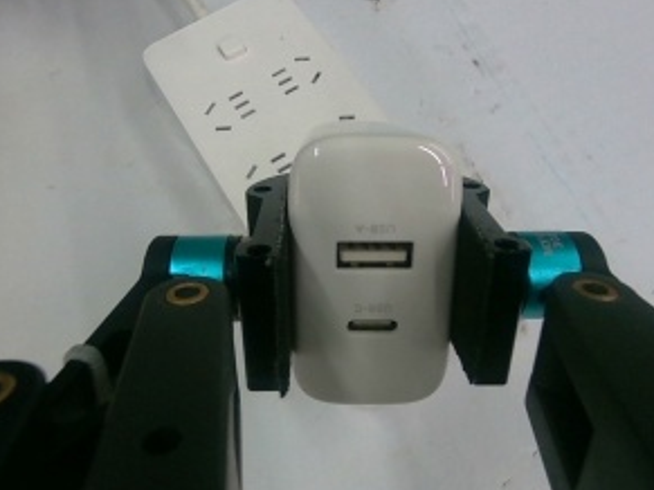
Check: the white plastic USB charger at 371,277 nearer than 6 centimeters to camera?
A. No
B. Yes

A

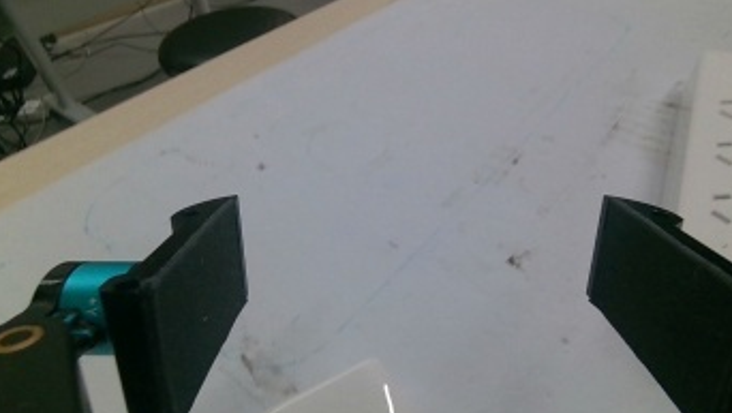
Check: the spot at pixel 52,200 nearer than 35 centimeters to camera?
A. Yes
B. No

A

